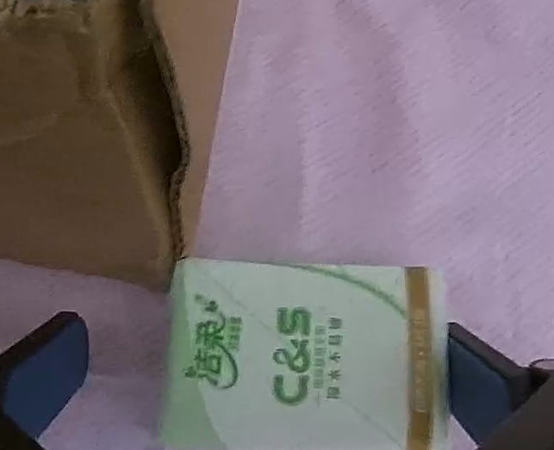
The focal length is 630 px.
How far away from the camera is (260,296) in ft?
0.441

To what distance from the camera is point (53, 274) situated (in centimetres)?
16.6

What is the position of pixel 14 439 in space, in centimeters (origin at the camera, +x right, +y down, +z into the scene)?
(-3.2, 2.7, 7.1)

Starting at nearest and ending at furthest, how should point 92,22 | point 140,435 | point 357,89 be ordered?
point 92,22 < point 140,435 < point 357,89

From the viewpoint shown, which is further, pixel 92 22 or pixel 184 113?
pixel 184 113

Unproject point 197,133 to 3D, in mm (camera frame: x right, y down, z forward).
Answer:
(-14, -17, 116)

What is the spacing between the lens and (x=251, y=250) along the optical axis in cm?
17.1

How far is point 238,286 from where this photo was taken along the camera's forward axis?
0.135m

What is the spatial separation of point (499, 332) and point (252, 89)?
0.103 m

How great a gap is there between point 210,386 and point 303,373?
19 millimetres

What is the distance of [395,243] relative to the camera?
0.175 m

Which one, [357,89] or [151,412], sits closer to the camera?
[151,412]

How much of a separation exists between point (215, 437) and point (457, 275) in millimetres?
83

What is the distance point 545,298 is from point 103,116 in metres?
0.131

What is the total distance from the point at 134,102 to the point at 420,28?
0.144m

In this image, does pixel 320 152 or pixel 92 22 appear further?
pixel 320 152

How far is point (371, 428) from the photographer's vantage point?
125 mm

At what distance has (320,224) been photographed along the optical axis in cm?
17.6

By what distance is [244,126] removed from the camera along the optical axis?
18.9cm

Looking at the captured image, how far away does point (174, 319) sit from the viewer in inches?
5.20

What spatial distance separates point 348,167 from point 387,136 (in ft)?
0.055

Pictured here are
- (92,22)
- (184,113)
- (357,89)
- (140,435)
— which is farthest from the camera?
(357,89)

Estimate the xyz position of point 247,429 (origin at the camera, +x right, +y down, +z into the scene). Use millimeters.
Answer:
(-6, 41, 124)
